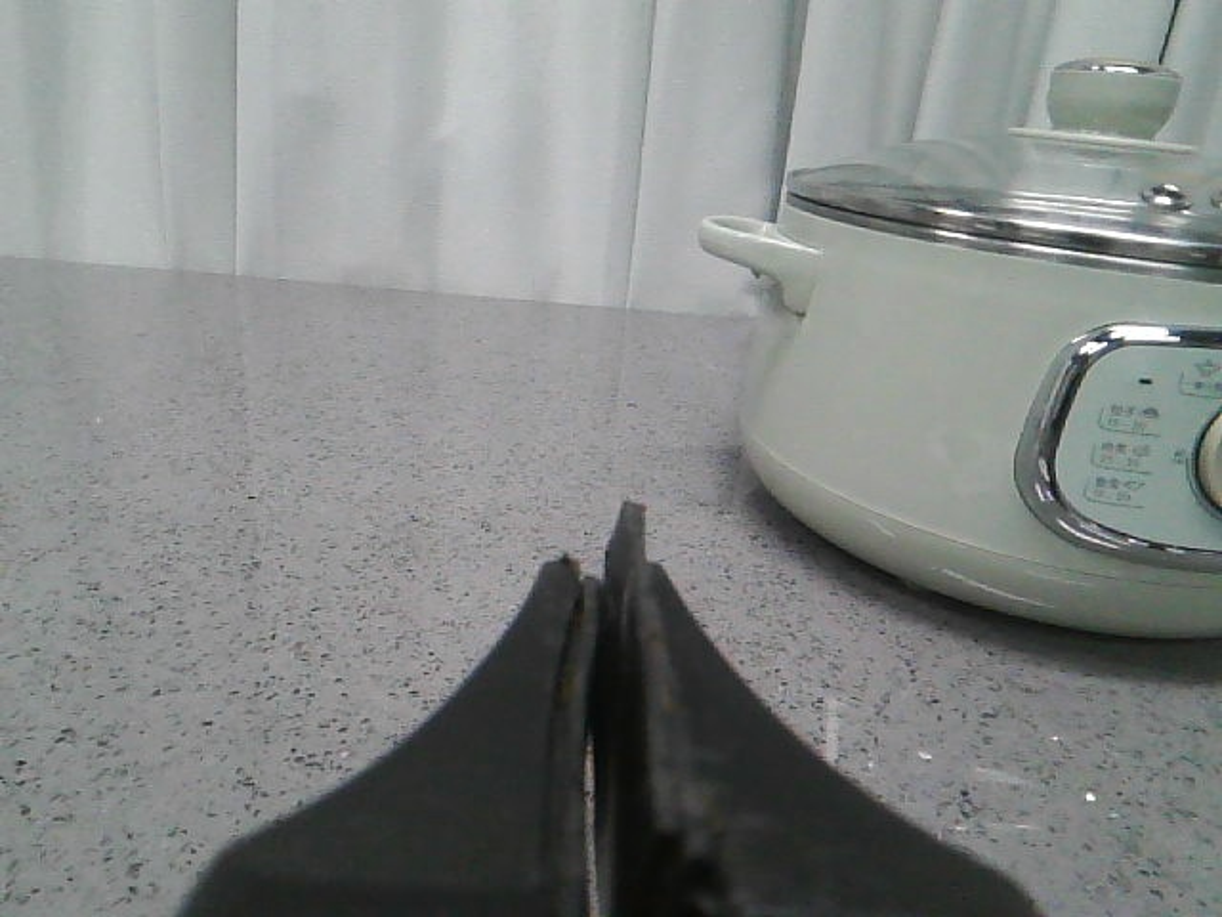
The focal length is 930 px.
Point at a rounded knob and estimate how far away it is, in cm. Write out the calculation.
Pixel: (1112, 94)
Opposite edges: (1110, 135), (1116, 61)
Span in pixels = √((1116 − 1110)² + (135 − 61)²) = 74 px
Actual span ≈ 2.6 cm
Depth = focal length × actual span / span in pixels = 930 × 2.6 / 74 = 32.7 cm
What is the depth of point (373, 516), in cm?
37.2
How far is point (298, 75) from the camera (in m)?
0.701
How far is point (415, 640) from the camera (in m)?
0.293
